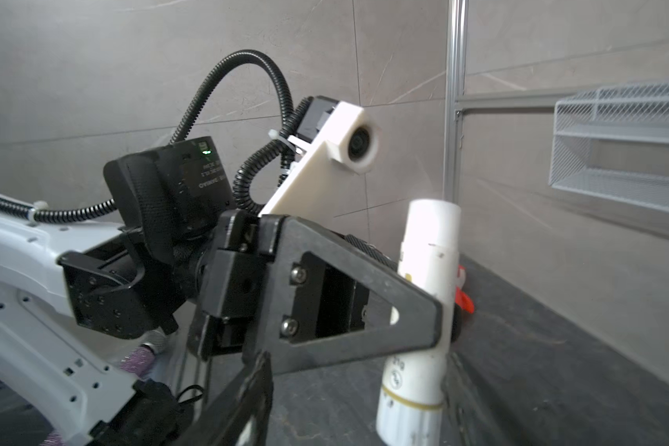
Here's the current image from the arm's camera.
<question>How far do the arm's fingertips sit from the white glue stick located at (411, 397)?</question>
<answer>2.4 cm</answer>
